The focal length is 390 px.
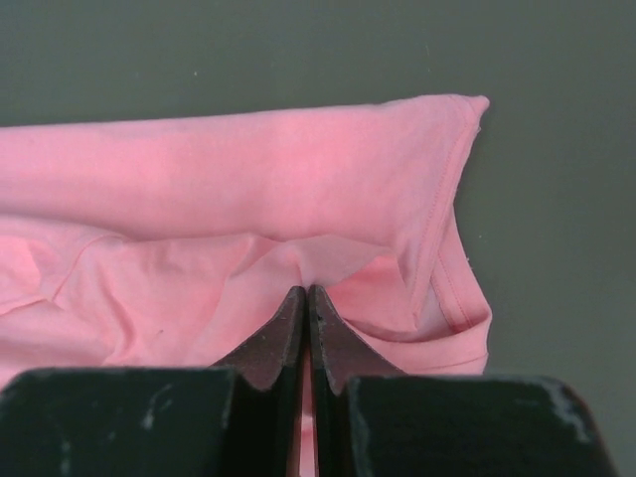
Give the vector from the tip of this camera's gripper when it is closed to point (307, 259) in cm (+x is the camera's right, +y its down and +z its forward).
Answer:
(-0.1, -1.1, 4.4)

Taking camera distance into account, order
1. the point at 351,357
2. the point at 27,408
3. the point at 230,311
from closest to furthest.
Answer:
the point at 27,408 < the point at 351,357 < the point at 230,311

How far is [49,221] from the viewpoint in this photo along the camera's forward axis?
8.59 inches

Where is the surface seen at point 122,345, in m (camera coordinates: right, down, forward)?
(-0.107, 0.057, 0.211)

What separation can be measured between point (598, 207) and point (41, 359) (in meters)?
0.328

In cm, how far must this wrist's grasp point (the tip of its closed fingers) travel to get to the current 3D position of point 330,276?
4.2

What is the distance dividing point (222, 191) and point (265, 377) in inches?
6.80

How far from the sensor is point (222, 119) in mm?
232

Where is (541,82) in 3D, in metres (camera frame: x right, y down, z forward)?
(0.134, -0.096, 0.232)

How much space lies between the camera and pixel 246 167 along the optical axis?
22.8cm

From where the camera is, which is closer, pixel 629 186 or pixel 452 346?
pixel 452 346

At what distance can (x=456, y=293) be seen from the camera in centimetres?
21.2

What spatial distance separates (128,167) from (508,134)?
0.224m

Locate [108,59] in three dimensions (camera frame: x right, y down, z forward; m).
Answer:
(-0.132, -0.115, 0.243)

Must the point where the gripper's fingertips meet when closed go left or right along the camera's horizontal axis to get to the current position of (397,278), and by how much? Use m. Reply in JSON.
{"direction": "right", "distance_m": 0.047}

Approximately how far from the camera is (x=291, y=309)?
11.5 centimetres

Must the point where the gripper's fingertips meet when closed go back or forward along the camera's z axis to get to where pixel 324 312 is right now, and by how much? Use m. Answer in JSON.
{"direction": "back", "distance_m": 0.037}

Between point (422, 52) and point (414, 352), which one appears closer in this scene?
point (414, 352)

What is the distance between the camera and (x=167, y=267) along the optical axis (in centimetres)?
20.8

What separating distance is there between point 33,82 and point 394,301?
259 millimetres

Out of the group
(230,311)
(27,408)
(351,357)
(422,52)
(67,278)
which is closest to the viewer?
(27,408)

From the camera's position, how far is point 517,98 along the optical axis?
0.758 ft

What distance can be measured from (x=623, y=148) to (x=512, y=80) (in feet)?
0.246

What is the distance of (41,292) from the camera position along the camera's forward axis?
0.700 ft

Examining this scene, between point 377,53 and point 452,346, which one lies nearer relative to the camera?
point 452,346

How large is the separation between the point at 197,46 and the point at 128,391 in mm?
257

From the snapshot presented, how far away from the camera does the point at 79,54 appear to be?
0.244 metres
